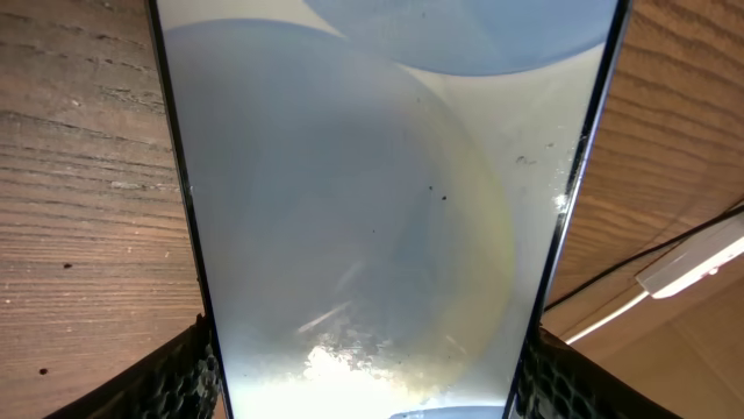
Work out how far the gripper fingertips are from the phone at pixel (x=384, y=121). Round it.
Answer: The phone at pixel (x=384, y=121) sits 6 cm from the gripper's fingertips.
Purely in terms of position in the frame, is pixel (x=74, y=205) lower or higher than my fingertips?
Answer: In the frame, pixel (x=74, y=205) appears higher than the fingertips.
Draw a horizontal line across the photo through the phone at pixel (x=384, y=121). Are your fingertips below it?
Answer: Yes.
